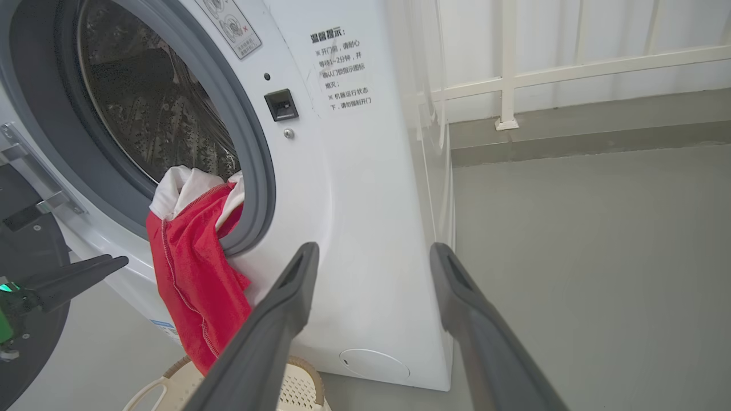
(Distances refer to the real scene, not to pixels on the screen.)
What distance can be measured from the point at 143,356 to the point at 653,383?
3.039 feet

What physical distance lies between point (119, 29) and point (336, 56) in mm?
495

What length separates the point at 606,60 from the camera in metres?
0.73

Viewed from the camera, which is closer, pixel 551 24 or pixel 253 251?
pixel 253 251

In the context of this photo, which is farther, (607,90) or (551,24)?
(607,90)

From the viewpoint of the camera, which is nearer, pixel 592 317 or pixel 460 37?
pixel 592 317

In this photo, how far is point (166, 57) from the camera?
0.50 metres

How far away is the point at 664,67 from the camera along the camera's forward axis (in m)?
0.73

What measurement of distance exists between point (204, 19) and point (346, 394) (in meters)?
0.50

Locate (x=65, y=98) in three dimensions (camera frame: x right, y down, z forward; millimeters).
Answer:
(-355, -128, 312)

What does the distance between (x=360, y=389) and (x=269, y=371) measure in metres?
0.46

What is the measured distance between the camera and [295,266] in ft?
0.29

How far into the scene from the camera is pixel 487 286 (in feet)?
1.73

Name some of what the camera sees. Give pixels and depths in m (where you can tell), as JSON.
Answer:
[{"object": "dark washing machine door", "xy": [22, 228]}, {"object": "white railing", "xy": [508, 73], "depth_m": 0.763}]

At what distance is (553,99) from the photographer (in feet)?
2.79

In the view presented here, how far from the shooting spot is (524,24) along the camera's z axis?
0.72 meters

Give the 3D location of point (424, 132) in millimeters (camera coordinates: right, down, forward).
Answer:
(48, -59, 223)

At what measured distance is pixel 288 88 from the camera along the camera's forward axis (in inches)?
7.72
